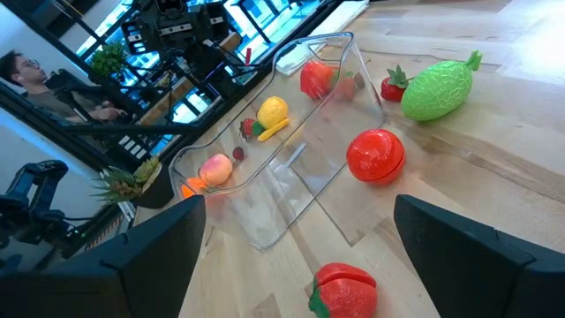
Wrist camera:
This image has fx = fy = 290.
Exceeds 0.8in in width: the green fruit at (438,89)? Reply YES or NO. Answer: YES
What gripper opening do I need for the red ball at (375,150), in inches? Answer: Somewhere near 2.0in.
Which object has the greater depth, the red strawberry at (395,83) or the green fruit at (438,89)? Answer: The red strawberry, I'd say.
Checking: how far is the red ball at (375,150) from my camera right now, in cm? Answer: Estimated at 26.1cm.
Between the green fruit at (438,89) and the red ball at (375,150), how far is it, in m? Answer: 0.081m or so.
